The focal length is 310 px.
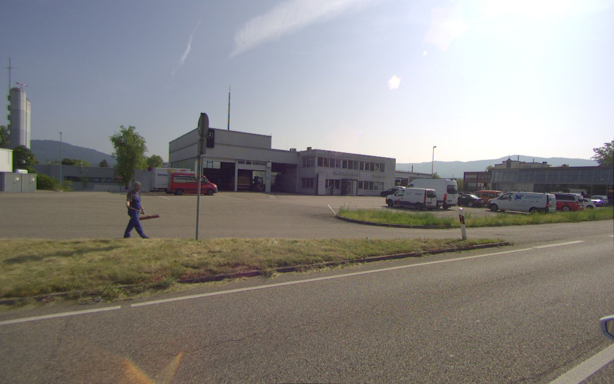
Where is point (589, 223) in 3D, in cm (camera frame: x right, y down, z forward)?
(1695, 167, 1905)

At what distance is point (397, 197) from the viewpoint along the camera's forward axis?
91.3ft

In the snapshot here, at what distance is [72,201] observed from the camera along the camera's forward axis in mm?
18970

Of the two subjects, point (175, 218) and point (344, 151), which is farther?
point (344, 151)

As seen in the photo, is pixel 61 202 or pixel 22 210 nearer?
pixel 22 210

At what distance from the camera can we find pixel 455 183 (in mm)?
28713

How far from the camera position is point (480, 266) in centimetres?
667

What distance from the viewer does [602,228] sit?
51.5 feet

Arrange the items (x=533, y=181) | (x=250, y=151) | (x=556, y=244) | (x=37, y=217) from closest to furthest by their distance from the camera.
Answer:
1. (x=556, y=244)
2. (x=37, y=217)
3. (x=250, y=151)
4. (x=533, y=181)

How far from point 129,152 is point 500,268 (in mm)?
80871

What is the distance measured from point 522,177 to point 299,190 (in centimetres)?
4794

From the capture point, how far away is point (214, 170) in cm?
6594

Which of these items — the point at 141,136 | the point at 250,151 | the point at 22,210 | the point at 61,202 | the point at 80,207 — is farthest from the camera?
the point at 141,136

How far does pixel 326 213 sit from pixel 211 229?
29.5 ft

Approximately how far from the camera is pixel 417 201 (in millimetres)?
26235

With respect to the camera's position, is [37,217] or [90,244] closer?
[90,244]

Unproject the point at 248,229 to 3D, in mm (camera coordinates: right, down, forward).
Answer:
(-2212, 1223, 11460)

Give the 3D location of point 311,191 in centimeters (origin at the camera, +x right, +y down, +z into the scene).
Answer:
(28, -45, 4770)

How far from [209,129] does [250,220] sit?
32410mm

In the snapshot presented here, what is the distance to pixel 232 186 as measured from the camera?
149ft

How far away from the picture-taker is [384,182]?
55.6m

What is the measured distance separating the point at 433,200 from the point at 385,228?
15.2 meters

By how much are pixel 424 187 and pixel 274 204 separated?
12.5m
